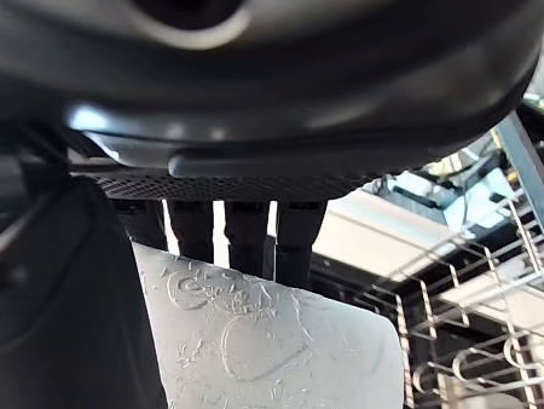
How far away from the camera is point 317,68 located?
5.4 centimetres

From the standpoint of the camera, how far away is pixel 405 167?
0.07 metres

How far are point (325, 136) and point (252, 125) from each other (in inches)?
0.52

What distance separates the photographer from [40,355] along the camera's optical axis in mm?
44

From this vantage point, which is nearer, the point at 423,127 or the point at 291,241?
the point at 423,127

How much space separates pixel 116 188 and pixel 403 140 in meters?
0.06

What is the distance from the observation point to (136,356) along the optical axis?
2.43 inches

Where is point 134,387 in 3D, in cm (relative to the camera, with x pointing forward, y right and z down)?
(6.1, -2.4, 3.3)

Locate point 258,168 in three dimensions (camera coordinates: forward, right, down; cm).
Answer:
(6.9, -0.3, -0.7)

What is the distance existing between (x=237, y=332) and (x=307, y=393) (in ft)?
0.09

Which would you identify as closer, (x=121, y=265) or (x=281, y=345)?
(x=121, y=265)

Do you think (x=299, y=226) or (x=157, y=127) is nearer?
(x=157, y=127)

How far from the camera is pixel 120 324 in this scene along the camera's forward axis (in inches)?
2.29

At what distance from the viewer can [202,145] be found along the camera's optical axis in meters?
0.06

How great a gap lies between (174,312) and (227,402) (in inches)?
1.18

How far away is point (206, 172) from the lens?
0.221ft

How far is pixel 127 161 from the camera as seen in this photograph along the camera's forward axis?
0.06 metres

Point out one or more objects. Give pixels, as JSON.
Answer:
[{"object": "cup", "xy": [265, 398]}]
